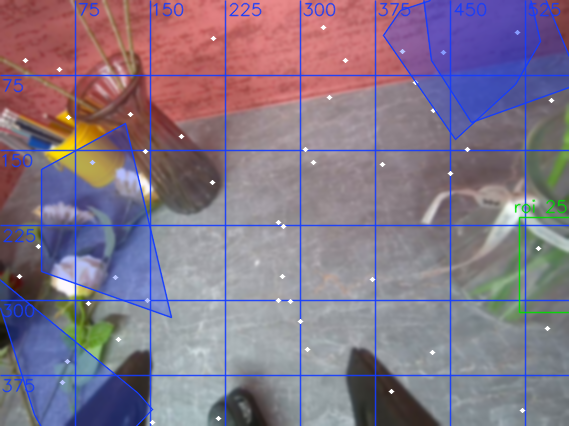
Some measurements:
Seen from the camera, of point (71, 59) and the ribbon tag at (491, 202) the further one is point (71, 59).
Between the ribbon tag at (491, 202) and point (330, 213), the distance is 7.2 in.
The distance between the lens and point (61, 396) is 14.2 in.
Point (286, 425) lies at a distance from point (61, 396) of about 12.6 in.
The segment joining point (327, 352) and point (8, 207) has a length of 29.6 in.
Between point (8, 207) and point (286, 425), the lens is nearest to point (286, 425).
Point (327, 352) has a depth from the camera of 12.8 in.
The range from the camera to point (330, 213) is 15.6 in.
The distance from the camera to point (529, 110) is 15.8 in.
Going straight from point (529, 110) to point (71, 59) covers 28.4 in.
